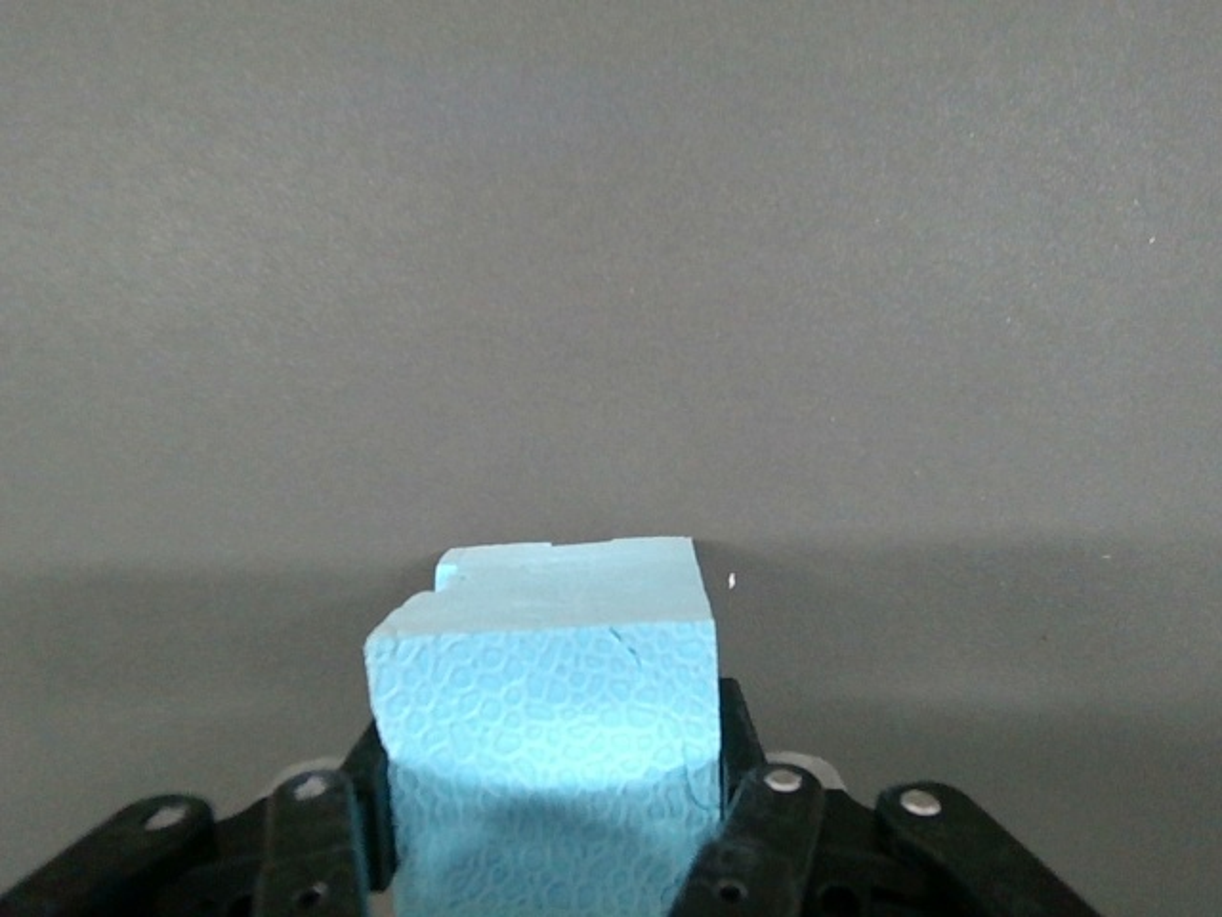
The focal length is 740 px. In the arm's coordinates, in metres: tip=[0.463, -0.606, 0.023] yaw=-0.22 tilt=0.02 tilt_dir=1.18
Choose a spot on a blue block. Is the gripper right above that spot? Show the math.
Blue block: at (545, 736)
Going straight down, the gripper lands at: (570, 746)
Error right in the image ~ -0.001 m
Error up in the image ~ 0.019 m
Image right, in the arm's axes = (cos(yaw), sin(yaw)) = (cos(-0.22), sin(-0.22)) = (0.976, -0.218)
Image up, in the arm's axes = (-sin(yaw), cos(yaw)) = (0.218, 0.976)
Move = error right * image right + error up * image up = -0.001 * (0.976, -0.218) + 0.019 * (0.218, 0.976) = (0.003, 0.019) m
New position = tip + move = (0.463, -0.606) + (0.003, 0.019) = (0.466, -0.587) m
Length of the move = sqrt(0.003**2 + 0.019**2) = 0.019 m
Lined up (within 0.02 m)? 0.019 < 0.02, so yes
